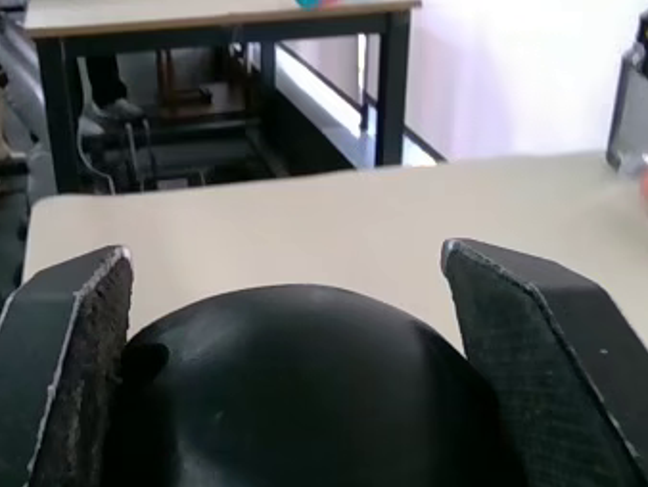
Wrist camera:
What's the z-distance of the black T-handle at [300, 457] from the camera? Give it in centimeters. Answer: 7.1 centimeters
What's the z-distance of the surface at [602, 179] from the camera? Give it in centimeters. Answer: 87.0 centimeters
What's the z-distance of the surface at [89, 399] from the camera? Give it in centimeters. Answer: 7.3 centimeters
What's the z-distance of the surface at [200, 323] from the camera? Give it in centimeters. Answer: 8.7 centimeters
